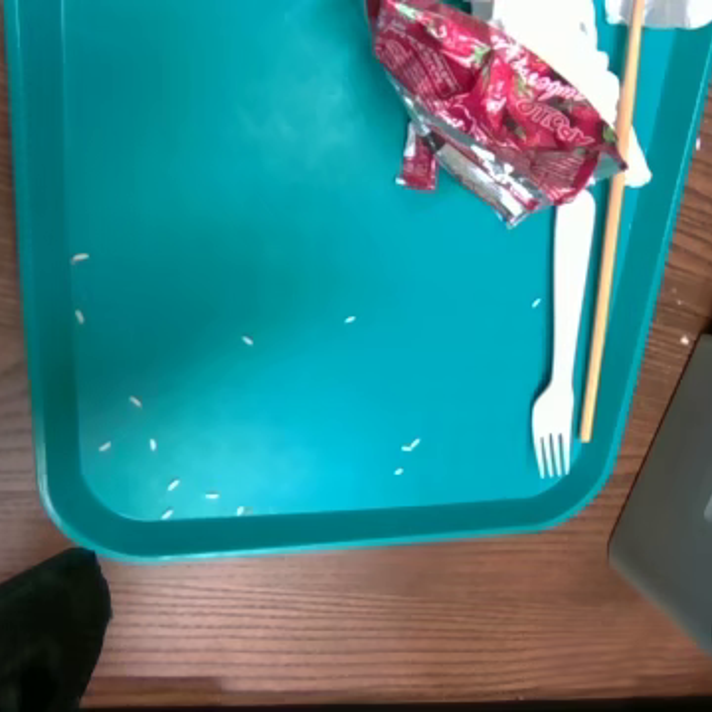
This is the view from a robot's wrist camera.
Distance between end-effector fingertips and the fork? 10.9 inches
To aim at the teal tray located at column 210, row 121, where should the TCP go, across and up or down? left: 3.3 inches / up: 1.7 inches
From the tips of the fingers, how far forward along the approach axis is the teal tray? 8.2 inches
